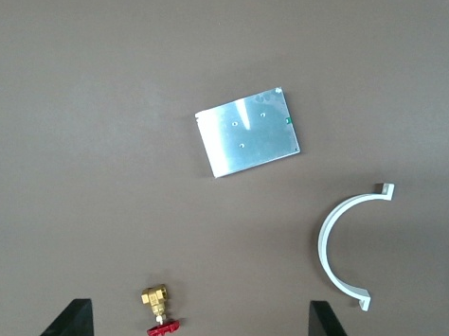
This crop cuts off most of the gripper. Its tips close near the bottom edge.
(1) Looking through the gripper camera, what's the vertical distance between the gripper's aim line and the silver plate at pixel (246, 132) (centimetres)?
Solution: up 10.0
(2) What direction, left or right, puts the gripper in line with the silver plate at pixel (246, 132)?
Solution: right
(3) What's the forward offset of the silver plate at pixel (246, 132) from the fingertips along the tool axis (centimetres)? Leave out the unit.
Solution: 37.7
